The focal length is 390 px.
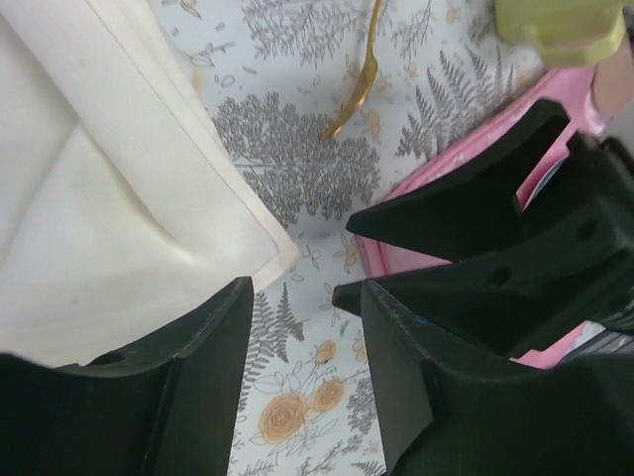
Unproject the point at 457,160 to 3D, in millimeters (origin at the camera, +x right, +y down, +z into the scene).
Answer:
(117, -64, 307)

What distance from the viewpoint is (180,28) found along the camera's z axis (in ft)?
0.652

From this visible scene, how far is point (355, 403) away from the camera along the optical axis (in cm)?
32.8

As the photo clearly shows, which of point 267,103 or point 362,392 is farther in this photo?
point 362,392

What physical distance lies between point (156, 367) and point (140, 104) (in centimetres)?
14.5

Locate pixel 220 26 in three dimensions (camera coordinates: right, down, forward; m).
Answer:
(-0.048, -0.117, 0.209)

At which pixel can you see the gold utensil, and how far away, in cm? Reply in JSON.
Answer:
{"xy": [364, 75], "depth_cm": 25.8}

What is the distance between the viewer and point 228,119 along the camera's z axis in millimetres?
222

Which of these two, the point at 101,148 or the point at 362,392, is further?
the point at 362,392

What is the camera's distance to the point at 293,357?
283mm

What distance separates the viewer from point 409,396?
7.9 cm

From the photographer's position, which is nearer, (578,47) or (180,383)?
(180,383)

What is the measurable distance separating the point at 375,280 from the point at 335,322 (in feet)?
0.402

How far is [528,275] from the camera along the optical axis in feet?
0.459

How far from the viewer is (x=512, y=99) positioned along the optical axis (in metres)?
0.359

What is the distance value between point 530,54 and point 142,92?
355mm

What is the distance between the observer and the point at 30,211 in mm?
169

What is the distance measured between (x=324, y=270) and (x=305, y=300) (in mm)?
26
